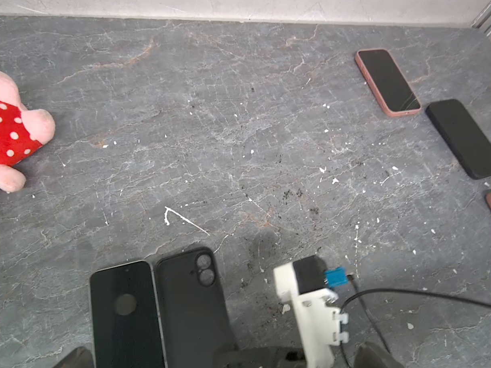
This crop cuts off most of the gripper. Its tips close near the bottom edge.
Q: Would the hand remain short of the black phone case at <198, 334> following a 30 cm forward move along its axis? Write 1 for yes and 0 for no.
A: 0
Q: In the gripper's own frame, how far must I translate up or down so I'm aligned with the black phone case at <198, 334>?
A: down 16.4 cm
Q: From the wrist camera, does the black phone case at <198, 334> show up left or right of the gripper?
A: left
